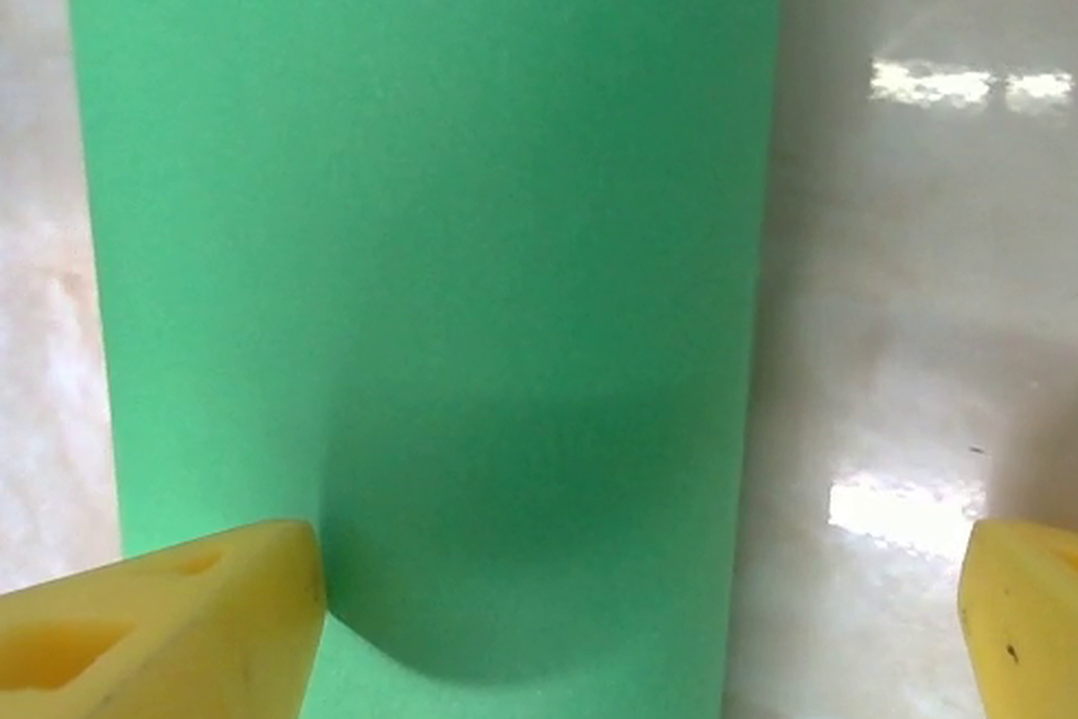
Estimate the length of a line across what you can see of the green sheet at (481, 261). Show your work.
Actual size ≈ 8.1 cm
Endpoints: (97, 261), (757, 261)
Size in pixels = 757 − 97 = 660 px
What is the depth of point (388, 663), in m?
0.095
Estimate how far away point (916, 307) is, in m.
0.098
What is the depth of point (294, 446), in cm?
9.3
